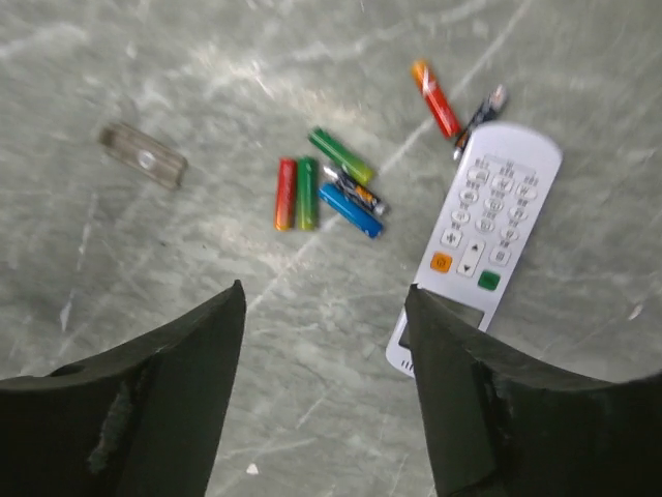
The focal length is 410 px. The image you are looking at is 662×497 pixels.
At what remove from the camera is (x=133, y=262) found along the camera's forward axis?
0.922 ft

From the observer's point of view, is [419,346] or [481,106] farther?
[481,106]

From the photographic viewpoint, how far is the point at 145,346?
9.0 centimetres

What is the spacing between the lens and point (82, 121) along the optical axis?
0.273 metres

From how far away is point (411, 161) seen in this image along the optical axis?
233 mm

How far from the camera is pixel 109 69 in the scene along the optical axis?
26.3 centimetres

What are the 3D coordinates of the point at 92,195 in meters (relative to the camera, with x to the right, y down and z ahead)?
(-0.171, -0.035, 0.280)

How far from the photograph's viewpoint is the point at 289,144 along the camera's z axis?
0.246 meters

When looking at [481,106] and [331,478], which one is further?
[331,478]

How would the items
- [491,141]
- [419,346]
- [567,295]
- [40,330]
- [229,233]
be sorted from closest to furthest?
[419,346] < [491,141] < [567,295] < [229,233] < [40,330]

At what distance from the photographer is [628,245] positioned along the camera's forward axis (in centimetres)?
21.8

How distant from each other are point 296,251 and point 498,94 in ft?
0.474

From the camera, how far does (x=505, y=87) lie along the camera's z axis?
0.715 feet

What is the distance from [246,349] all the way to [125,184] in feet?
0.452

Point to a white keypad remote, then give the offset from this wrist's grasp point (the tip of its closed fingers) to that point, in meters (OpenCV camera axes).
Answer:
[481,243], offset (0.079, -0.020, 0.061)

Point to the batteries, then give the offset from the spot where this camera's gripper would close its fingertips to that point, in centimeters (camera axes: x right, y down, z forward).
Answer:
(350,211), offset (1.2, -3.8, 8.6)

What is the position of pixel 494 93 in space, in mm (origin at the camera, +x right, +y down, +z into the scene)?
(83, -81, 214)

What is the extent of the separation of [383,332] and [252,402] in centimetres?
10.5

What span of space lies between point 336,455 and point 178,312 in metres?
0.145
